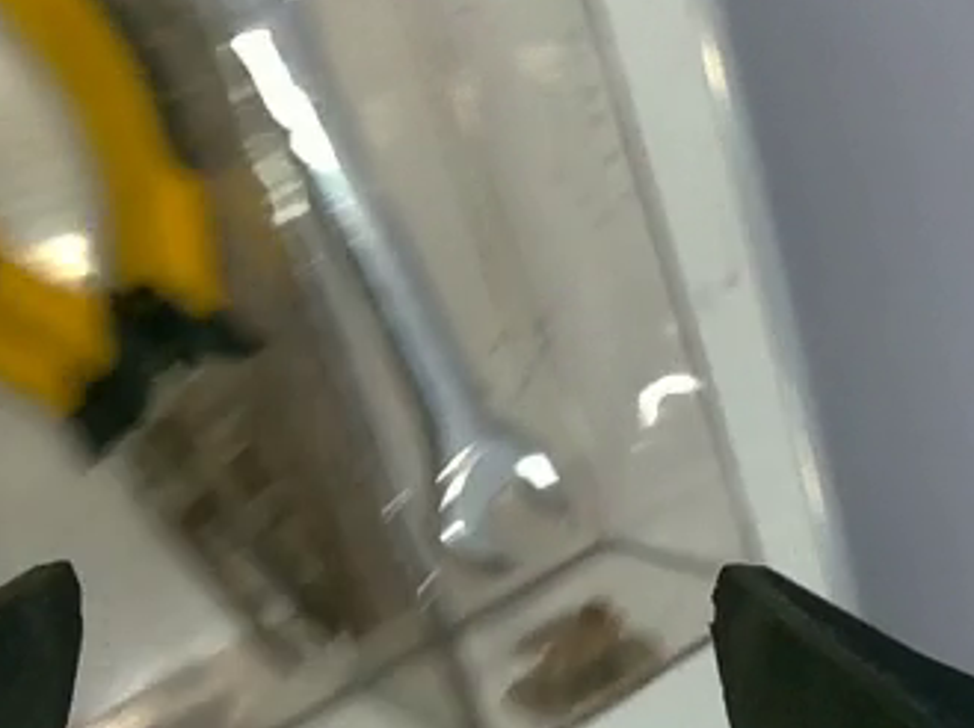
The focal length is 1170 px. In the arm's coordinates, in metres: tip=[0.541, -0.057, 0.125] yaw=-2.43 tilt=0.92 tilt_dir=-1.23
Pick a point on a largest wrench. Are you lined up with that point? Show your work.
Largest wrench: pixel (484, 457)
Spot straight below the gripper: (153, 513)
Error right in the image ≈ 0.087 m
Error up in the image ≈ 0.011 m
Image right, in the arm's axes = (cos(yaw), sin(yaw)) = (cos(-2.43), sin(-2.43)) = (-0.757, -0.653)
Image up, in the arm's axes = (-sin(yaw), cos(yaw)) = (0.653, -0.757)
Move = error right × image right + error up × image up = 0.087 × (-0.757, -0.653) + 0.011 × (0.653, -0.757) = (-0.059, -0.065) m
New position = tip + move = (0.541, -0.057) + (-0.059, -0.065) = (0.482, -0.122) m
Distance to move = √((-0.059)² + (-0.065)²) = 0.088 m
Lined up (within 0.02 m)? 0.088 ≥ 0.02, so no
